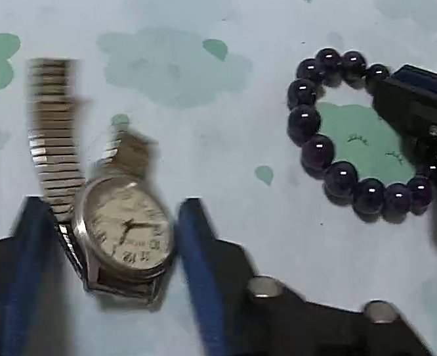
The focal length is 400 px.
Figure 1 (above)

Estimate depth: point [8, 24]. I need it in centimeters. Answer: 15.1
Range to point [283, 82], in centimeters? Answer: 17.3
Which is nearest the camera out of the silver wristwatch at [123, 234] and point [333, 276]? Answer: silver wristwatch at [123, 234]
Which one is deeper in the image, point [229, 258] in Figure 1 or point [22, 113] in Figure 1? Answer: point [22, 113] in Figure 1
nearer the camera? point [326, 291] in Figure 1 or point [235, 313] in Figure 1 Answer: point [235, 313] in Figure 1
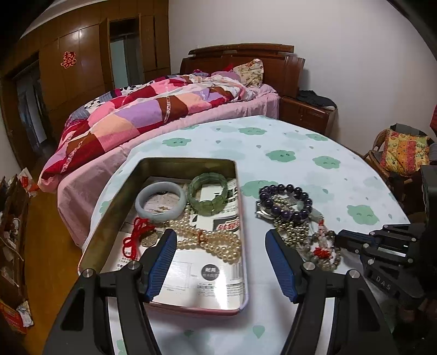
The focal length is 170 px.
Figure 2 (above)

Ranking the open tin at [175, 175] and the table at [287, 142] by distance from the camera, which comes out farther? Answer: table
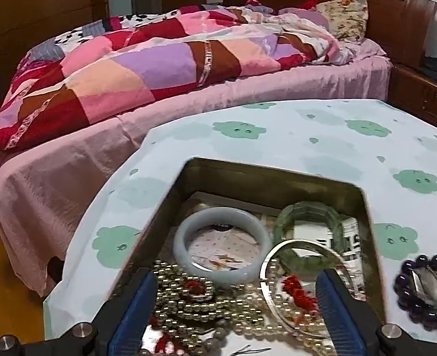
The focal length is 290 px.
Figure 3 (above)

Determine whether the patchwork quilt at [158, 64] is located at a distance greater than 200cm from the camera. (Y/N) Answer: N
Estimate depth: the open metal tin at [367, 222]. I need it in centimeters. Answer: 18.3
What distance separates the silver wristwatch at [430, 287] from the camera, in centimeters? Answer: 15.8
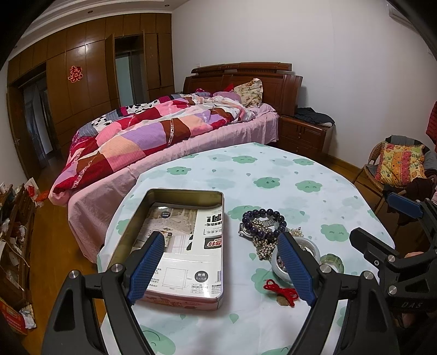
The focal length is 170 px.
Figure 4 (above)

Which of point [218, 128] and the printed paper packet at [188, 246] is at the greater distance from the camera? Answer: point [218, 128]
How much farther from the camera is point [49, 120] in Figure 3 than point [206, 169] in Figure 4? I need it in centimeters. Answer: 22.3
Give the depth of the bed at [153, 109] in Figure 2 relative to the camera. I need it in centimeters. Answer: 80.4
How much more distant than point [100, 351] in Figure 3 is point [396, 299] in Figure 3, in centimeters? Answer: 10.7
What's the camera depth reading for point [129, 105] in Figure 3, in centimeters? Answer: 77.8
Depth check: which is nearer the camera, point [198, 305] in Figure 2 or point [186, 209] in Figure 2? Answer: point [198, 305] in Figure 2
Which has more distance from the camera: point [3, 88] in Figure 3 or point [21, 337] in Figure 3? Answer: point [3, 88] in Figure 3
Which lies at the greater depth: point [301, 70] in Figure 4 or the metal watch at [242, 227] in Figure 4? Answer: point [301, 70] in Figure 4
